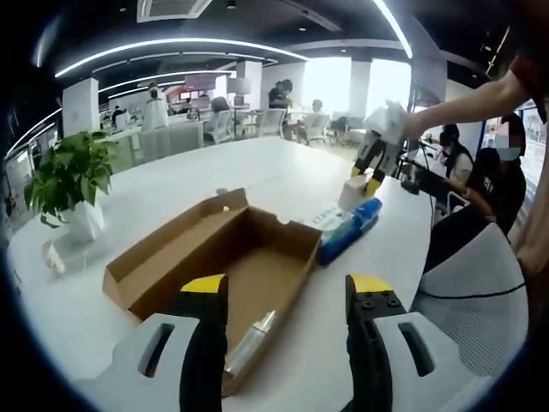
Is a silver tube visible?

yes

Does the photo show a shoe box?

yes

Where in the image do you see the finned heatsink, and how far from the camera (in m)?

I can't see the finned heatsink here.

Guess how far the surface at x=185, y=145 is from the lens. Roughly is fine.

1.02 m

